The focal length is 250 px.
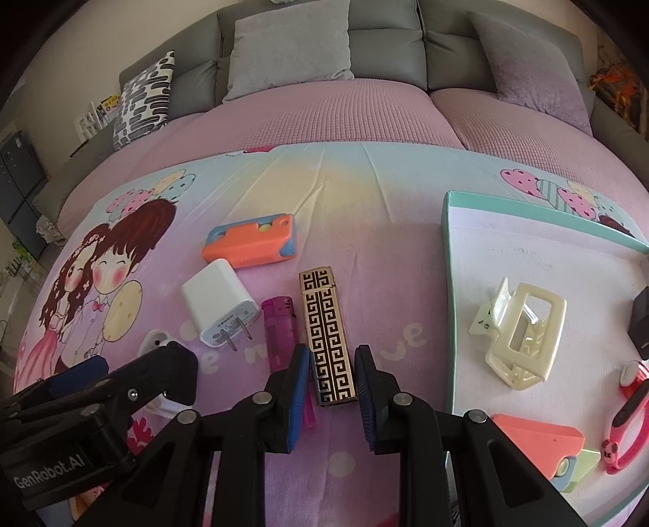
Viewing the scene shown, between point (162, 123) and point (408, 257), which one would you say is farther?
point (162, 123)

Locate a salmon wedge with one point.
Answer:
[539,446]

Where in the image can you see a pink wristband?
[626,417]

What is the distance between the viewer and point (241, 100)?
52.1 centimetres

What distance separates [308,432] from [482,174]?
10.77 inches

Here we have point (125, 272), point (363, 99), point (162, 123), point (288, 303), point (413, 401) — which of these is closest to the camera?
point (413, 401)

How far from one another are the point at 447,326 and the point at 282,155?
25.8 cm

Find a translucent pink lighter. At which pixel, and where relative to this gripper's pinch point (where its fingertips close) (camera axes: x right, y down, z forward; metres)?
(279, 328), offset (-0.029, -0.012, 0.009)

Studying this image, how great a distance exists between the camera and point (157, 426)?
0.117m

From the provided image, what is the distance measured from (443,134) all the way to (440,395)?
14.85 inches

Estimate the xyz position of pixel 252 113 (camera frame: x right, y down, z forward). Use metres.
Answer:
(-0.160, -0.363, 0.415)

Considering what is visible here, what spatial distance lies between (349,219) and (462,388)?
14.2 centimetres

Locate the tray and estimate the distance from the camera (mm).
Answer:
(450, 259), 120 mm

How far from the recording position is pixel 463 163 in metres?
0.221

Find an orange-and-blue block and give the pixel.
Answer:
[252,243]

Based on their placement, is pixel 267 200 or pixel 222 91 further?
pixel 222 91

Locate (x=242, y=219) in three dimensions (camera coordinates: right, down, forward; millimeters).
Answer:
(-77, -59, 207)

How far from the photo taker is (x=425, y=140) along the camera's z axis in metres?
0.297

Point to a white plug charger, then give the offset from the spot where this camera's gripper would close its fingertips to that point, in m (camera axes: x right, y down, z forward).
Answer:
(219,305), offset (-0.066, -0.025, 0.008)

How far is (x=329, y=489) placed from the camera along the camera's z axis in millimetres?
94

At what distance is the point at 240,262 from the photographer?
169 millimetres

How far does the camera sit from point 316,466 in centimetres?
10.2

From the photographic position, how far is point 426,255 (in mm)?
161
